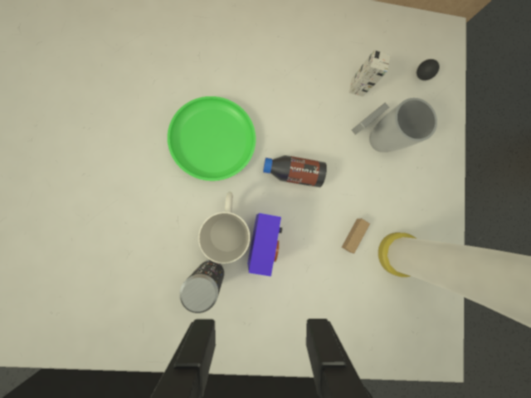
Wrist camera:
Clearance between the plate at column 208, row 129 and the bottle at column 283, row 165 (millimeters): 25 millimetres
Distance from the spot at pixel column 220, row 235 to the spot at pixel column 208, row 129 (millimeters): 214 millimetres
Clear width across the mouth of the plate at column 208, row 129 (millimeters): 160 millimetres
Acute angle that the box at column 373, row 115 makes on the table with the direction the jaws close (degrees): 39°
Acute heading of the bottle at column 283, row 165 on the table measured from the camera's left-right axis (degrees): 9°
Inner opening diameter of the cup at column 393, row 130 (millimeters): 71 millimetres
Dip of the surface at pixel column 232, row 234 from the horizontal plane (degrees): 0°
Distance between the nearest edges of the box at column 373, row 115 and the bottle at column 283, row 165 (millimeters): 106 millimetres
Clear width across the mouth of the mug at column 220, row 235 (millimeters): 77 millimetres
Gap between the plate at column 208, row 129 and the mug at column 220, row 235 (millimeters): 38 millimetres
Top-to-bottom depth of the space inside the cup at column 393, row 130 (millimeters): 100 millimetres
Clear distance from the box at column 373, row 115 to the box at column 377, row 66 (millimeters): 40 millimetres
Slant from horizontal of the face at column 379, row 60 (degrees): 0°
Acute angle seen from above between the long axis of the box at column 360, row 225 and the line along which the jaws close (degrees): 59°
